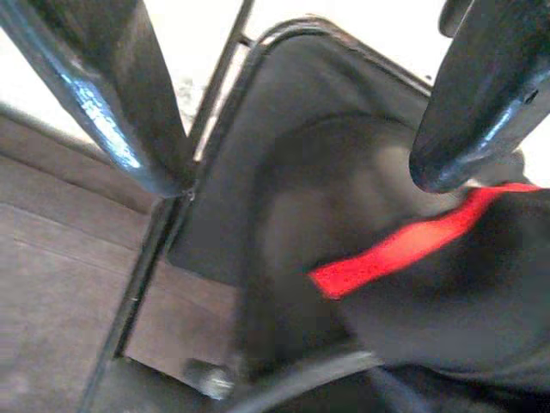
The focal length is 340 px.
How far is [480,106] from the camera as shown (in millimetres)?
66

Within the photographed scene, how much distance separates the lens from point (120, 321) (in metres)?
0.27

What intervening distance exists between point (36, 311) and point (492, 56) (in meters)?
0.57

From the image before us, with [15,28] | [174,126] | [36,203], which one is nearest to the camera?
[15,28]

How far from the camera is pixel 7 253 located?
0.46 m

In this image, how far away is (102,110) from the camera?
0.197 ft

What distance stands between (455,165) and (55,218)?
1.993 ft

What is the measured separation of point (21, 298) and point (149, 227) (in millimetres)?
318

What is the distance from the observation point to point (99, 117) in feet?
0.20

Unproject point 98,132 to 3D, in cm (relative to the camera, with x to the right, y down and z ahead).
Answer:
(-3.4, -1.5, 6.4)

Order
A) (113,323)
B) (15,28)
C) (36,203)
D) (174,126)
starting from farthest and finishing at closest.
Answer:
(36,203)
(113,323)
(174,126)
(15,28)

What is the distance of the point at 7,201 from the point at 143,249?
1.255ft

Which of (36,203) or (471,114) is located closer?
(471,114)

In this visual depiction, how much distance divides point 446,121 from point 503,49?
0.02m

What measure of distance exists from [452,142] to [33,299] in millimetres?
555

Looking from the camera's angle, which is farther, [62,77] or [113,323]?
[113,323]

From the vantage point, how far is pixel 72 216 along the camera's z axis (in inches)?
22.27

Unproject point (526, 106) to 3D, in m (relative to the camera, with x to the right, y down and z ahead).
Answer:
(0.044, -0.018, 0.061)

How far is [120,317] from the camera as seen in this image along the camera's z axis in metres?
0.27

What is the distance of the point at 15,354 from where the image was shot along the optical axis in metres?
0.47

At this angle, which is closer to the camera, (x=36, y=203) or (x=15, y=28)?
(x=15, y=28)

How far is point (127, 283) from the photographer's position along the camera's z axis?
27.2cm

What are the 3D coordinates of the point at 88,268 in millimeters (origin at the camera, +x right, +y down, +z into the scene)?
(-287, 88, 514)
